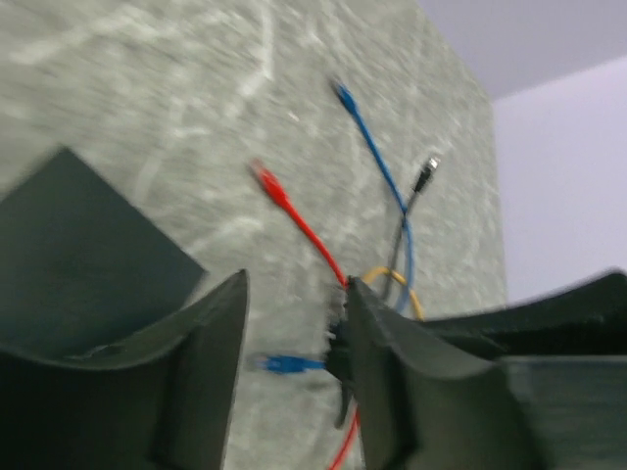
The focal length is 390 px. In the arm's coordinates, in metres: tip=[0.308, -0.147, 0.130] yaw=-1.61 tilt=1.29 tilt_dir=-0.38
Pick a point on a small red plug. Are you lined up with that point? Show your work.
Small red plug: pixel (268, 181)
Where the gripper would land if lowered straight down: (174, 296)
Error right in the picture ≈ 0.076 m
Error up in the picture ≈ 0.094 m
Picture right, in the arm's axes = (cos(yaw), sin(yaw)) = (cos(-1.61), sin(-1.61)) = (-0.039, -0.999)
Picture up, in the arm's axes = (-sin(yaw), cos(yaw)) = (0.999, -0.039)
Move = error right · picture right + error up · picture up = 0.076 · (-0.039, -0.999) + 0.094 · (0.999, -0.039) = (0.091, -0.080) m
Target = tip + move = (0.308, -0.147) + (0.091, -0.080) = (0.399, -0.227) m
Length of the move = √(0.091² + (-0.080)²) = 0.121 m
Lined up (within 0.02 m)? 0.121 ≥ 0.02, so no
